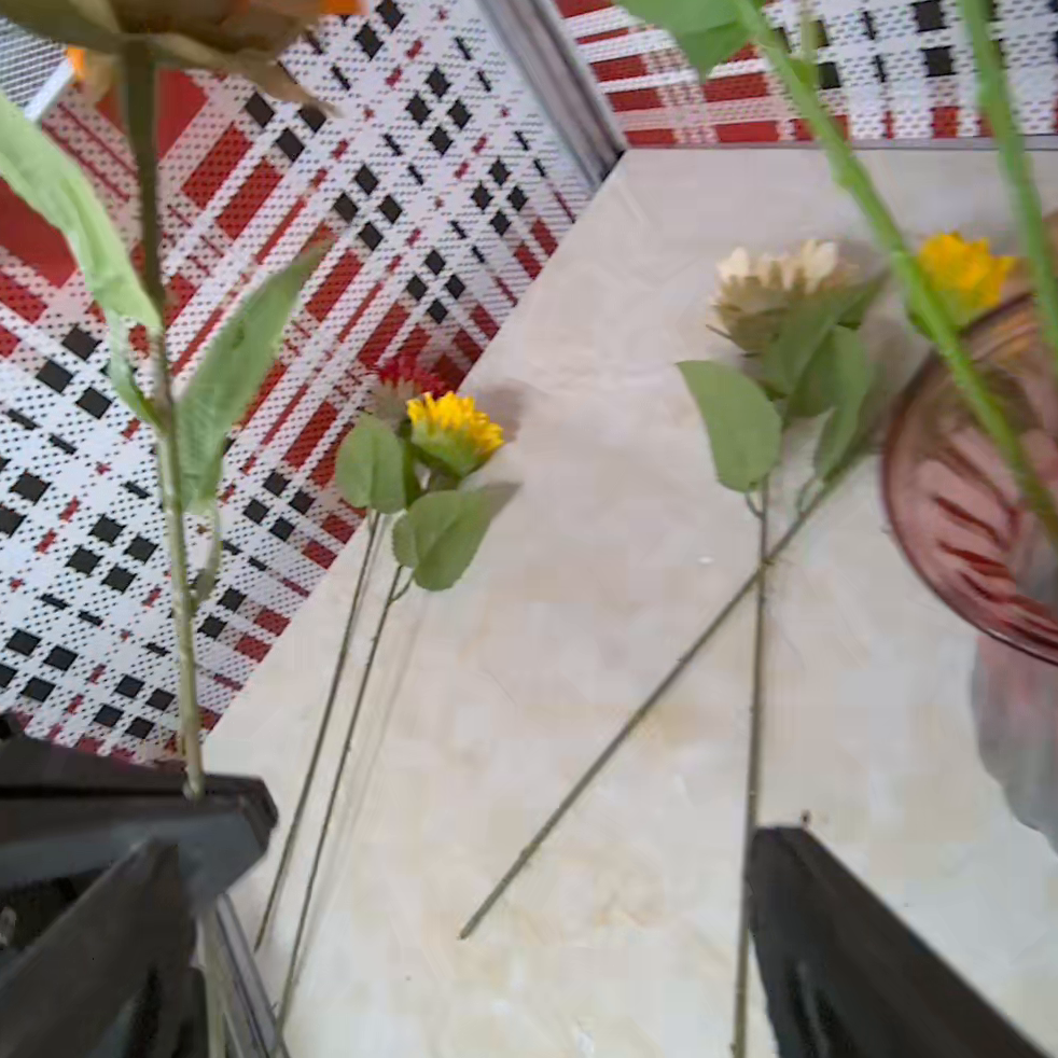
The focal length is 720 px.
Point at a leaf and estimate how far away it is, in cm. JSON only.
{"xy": [739, 419], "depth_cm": 44.7}
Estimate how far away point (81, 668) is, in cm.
64.9
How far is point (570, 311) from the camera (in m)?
0.654
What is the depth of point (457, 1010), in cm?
40.4
